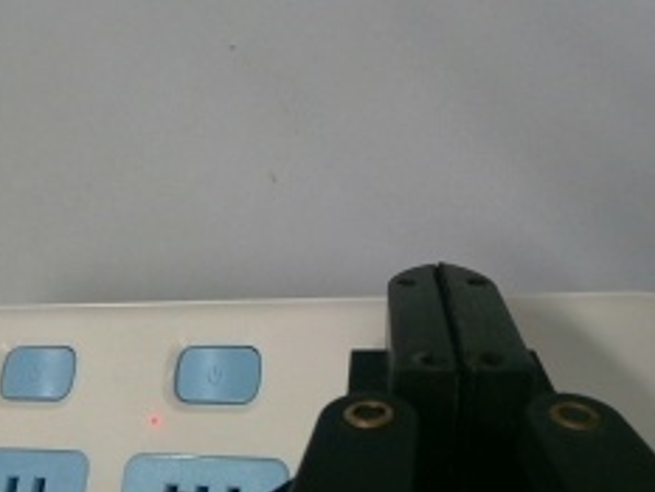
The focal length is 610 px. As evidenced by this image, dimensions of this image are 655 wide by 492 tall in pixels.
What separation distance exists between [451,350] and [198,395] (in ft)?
0.213

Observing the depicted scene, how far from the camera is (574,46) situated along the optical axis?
0.511 feet

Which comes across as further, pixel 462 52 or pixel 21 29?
pixel 21 29

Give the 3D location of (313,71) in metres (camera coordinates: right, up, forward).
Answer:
(-0.004, 0.050, 0.177)

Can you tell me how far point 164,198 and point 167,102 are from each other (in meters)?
0.032

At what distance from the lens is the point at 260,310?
0.125 meters

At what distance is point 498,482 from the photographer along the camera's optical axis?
0.229 feet

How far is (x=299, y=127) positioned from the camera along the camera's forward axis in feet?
0.564

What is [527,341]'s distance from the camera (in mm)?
106

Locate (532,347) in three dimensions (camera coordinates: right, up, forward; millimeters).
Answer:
(36, -18, 105)

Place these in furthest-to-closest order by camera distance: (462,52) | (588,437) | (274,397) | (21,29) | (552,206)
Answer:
(21,29)
(462,52)
(552,206)
(274,397)
(588,437)

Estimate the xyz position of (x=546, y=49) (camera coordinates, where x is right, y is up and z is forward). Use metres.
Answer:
(0.058, 0.052, 0.158)

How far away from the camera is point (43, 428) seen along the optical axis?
5.10 inches

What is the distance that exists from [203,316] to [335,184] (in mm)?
54

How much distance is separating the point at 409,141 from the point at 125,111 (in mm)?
89

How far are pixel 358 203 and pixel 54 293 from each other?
90 millimetres

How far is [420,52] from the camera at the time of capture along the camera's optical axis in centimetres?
16.9

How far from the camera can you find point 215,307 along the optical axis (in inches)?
5.07

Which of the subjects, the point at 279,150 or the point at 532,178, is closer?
the point at 532,178

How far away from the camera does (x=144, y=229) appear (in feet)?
0.574

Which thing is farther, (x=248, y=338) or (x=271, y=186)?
(x=271, y=186)

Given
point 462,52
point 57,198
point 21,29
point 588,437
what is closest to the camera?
point 588,437

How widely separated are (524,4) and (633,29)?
2.9 centimetres
